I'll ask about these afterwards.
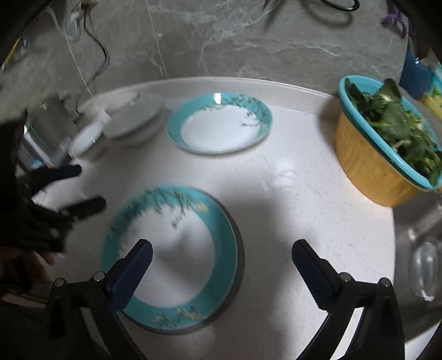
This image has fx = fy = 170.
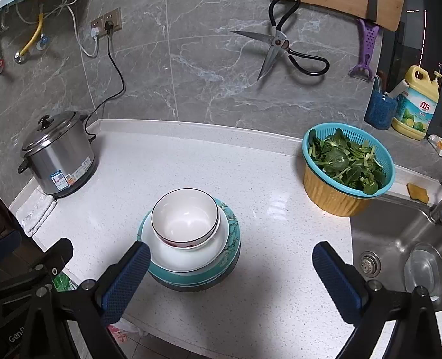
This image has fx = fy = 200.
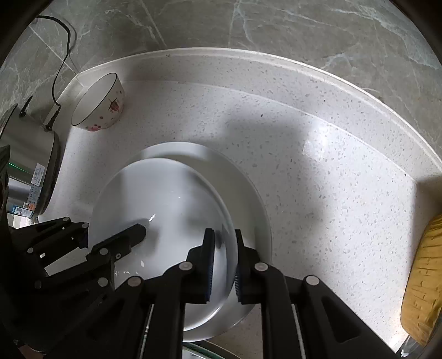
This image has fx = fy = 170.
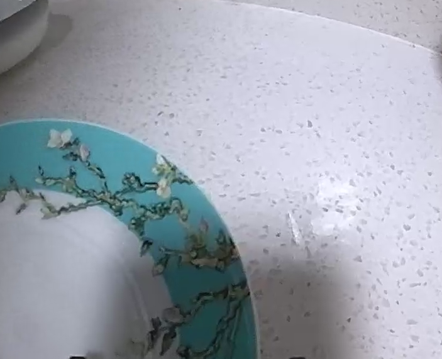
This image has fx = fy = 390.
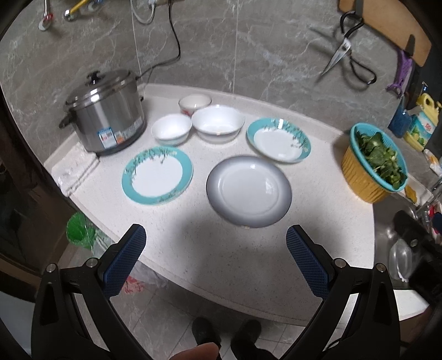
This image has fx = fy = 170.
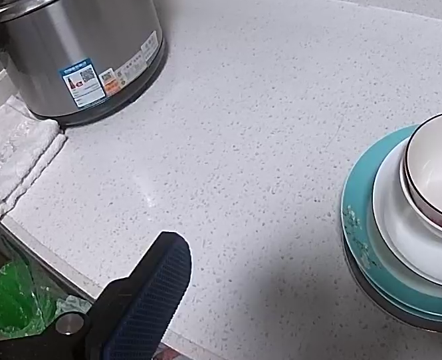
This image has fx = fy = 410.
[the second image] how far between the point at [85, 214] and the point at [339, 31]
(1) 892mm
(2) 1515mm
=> 1
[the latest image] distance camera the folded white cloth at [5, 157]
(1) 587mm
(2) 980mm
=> 1
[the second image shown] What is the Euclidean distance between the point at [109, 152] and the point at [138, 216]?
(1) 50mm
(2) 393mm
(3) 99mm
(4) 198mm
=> 2
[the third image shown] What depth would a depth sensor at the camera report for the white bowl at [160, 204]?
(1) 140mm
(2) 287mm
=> 1
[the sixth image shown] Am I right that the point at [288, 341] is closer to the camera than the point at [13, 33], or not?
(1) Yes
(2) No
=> 1
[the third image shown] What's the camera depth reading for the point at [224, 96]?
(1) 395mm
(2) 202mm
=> 2
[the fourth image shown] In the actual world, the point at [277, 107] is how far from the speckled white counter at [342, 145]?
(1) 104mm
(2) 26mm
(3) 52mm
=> 3
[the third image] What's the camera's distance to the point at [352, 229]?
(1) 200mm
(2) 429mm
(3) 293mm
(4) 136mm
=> 4
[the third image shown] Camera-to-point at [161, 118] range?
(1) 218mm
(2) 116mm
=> 1
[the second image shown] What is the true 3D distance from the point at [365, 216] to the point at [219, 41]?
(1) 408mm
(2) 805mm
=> 2
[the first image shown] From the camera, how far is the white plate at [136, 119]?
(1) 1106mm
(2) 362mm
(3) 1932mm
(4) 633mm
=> 2
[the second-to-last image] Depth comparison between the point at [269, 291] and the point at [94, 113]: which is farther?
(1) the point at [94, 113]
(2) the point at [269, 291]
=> 1
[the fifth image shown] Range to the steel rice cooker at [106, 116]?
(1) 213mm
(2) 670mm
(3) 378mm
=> 3
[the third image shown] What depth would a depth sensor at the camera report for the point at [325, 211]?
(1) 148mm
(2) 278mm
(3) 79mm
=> 1
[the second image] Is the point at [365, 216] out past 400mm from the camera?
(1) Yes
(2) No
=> 1
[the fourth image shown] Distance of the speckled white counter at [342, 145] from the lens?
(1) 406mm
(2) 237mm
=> 2
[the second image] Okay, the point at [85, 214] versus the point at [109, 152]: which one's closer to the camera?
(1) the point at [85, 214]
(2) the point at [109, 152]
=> 1
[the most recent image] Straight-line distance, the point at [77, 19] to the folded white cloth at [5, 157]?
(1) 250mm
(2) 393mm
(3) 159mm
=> 1
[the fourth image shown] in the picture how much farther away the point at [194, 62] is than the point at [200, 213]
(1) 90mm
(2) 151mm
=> 2
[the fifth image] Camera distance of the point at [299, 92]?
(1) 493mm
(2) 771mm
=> 1
